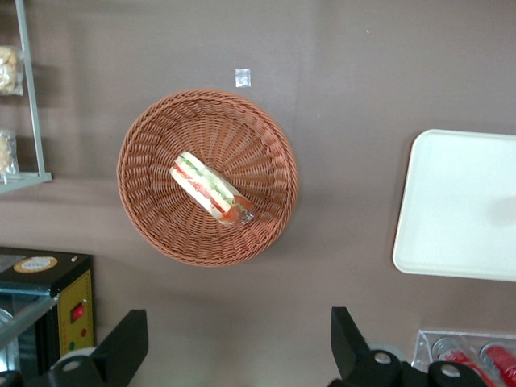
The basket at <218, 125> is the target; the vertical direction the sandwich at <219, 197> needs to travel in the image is up.
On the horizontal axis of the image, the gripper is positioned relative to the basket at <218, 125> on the right.
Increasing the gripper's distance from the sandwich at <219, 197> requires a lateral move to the right.
